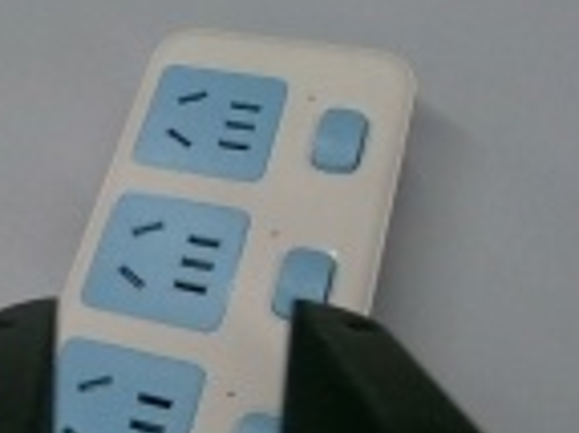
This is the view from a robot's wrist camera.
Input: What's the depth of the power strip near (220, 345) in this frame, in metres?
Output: 0.193
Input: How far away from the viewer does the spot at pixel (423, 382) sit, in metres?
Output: 0.089
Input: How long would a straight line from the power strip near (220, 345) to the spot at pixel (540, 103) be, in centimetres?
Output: 13.1
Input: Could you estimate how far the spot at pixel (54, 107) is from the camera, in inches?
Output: 10.5
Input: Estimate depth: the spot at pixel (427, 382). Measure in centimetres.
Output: 9.0
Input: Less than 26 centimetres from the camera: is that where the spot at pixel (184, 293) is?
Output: Yes.
